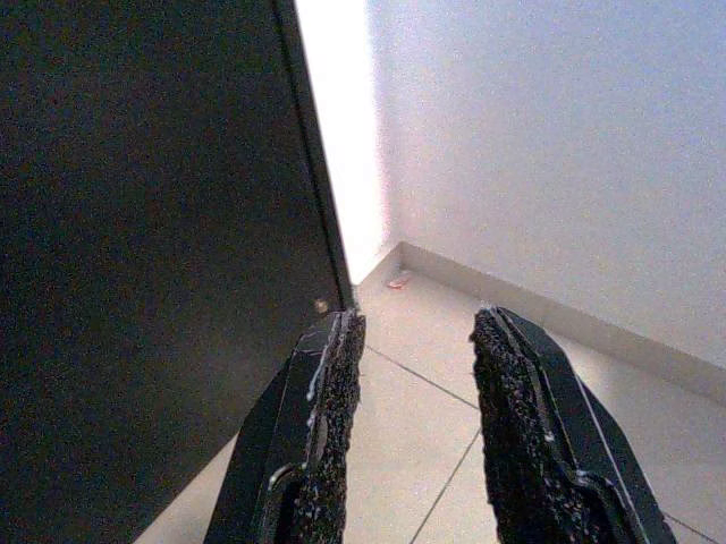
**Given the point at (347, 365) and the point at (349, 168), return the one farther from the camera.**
the point at (349, 168)

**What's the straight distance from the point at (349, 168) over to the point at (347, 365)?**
837mm

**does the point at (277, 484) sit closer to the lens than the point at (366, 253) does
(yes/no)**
yes

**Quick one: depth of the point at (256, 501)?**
62mm

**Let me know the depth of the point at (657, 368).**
896mm

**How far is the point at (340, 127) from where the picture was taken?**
847mm

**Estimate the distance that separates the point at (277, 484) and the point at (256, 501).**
3mm

